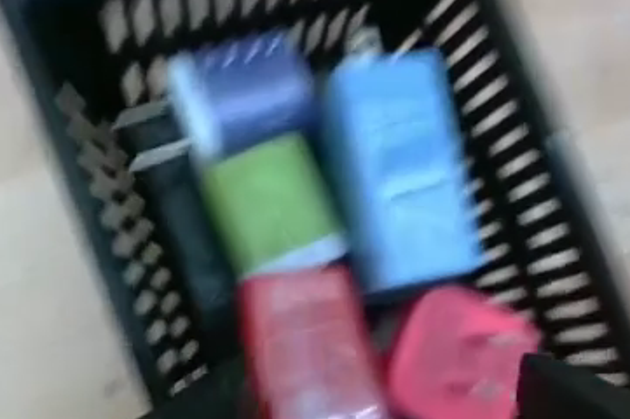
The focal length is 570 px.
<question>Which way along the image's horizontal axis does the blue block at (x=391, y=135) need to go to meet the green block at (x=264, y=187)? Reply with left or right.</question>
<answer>left</answer>
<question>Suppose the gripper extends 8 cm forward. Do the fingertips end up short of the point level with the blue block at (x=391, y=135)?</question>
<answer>no</answer>
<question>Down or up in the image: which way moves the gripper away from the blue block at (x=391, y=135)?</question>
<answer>down</answer>
